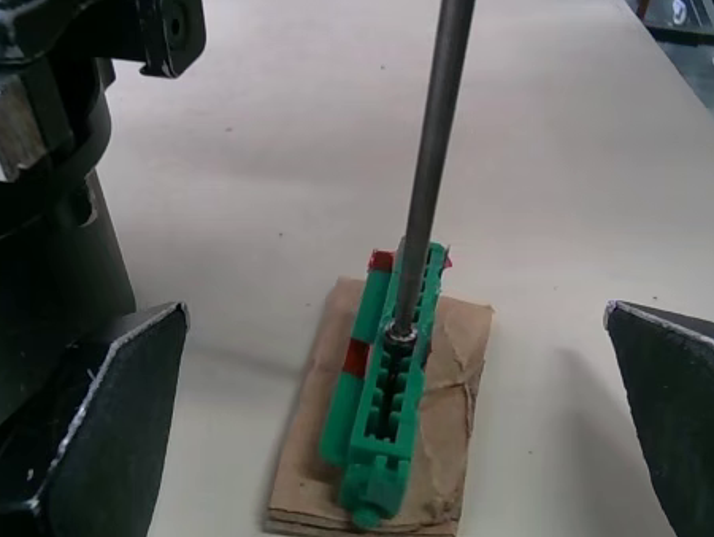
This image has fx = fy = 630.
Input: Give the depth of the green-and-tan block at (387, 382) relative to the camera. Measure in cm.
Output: Maybe 9.5cm.
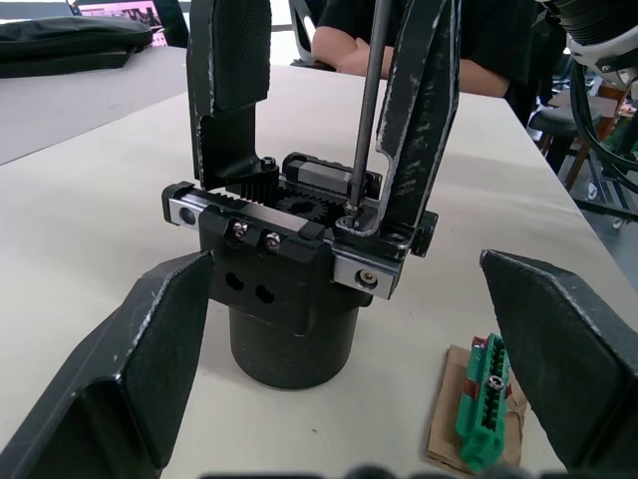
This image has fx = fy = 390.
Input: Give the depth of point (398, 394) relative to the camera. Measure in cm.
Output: Maybe 14.3cm.
